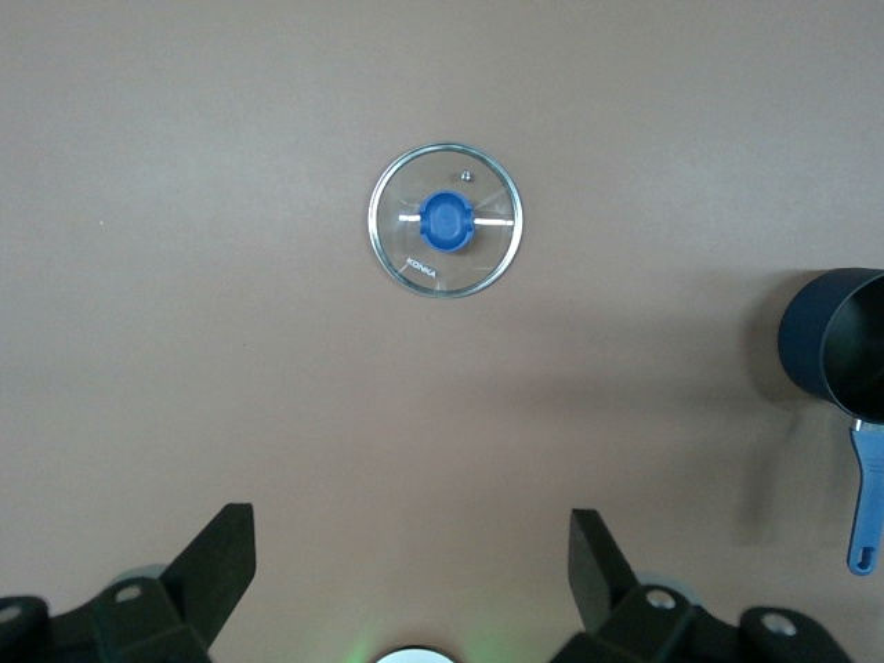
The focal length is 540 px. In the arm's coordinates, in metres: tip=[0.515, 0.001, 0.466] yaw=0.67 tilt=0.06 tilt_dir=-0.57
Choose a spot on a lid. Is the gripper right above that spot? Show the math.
Lid: at (446, 206)
Where the gripper would land: (430, 333)
Offset right in the image ~ 0.020 m
Offset up in the image ~ 0.140 m
Image right, in the arm's axes = (cos(yaw), sin(yaw)) = (cos(0.67), sin(0.67)) = (0.784, 0.621)
Image up, in the arm's axes = (-sin(yaw), cos(yaw)) = (-0.621, 0.784)
Move = offset right * image right + offset up * image up = 0.020 * (0.784, 0.621) + 0.140 * (-0.621, 0.784) = (-0.071, 0.122) m
New position = tip + move = (0.515, 0.001) + (-0.071, 0.122) = (0.444, 0.123) m
Distance to move = sqrt((-0.071)**2 + 0.122**2) = 0.141 m
Lined up (within 0.02 m)? 0.141 >= 0.02, so no
